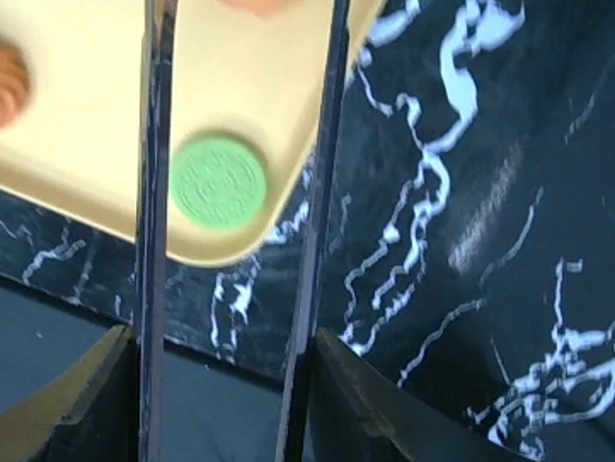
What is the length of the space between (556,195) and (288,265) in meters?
0.124

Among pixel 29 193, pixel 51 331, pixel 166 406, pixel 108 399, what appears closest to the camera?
pixel 108 399

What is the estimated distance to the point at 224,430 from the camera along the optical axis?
0.372 m

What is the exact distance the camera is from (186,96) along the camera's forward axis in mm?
285

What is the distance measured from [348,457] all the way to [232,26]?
0.212m

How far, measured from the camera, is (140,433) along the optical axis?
0.424 ft

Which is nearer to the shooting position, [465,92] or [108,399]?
[108,399]

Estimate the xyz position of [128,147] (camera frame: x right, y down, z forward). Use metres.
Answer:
(-0.081, -0.038, 0.296)

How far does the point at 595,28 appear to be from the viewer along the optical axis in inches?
10.89

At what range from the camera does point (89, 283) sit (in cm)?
33.2

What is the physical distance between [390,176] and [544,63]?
2.97 inches

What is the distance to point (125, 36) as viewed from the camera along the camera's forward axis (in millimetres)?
274

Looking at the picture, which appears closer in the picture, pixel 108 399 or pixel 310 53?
pixel 108 399

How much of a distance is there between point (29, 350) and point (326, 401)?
0.280 metres

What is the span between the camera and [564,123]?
0.965 ft

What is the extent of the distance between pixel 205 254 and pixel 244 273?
1.00 inches

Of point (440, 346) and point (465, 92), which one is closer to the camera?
point (465, 92)

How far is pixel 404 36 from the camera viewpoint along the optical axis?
278 mm

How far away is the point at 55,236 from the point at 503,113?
21.4cm

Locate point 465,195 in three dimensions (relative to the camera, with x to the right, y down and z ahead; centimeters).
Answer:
(7.0, -1.6, 30.9)

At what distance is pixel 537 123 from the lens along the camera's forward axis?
0.964 ft

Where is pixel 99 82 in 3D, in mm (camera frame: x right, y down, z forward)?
(-90, -64, 283)

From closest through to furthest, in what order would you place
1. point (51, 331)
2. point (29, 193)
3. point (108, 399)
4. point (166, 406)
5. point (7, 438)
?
point (7, 438) → point (108, 399) → point (29, 193) → point (51, 331) → point (166, 406)
